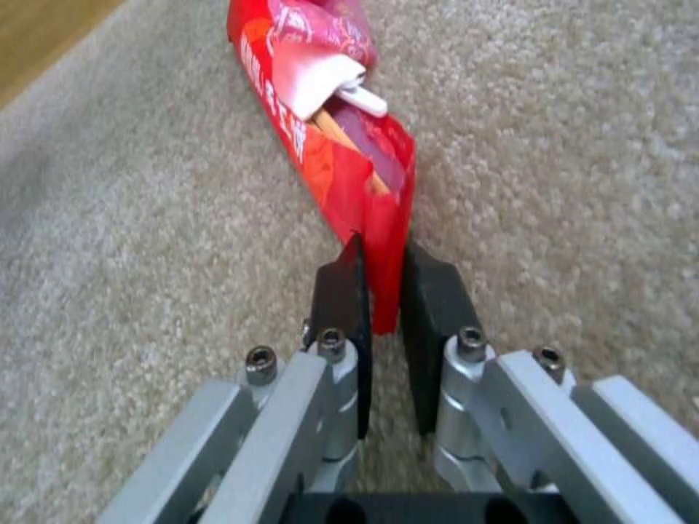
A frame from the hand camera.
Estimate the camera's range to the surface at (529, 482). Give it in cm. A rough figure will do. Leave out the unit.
6

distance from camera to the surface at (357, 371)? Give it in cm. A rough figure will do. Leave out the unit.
9

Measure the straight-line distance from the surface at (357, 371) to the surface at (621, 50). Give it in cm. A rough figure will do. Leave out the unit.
14

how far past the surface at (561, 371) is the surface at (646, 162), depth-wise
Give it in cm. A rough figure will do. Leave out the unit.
4

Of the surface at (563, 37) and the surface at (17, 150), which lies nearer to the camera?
surface at (563, 37)

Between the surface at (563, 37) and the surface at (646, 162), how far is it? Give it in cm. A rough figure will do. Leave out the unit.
6

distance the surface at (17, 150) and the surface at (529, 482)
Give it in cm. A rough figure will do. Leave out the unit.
47

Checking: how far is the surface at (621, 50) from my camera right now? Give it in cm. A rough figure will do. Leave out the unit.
14

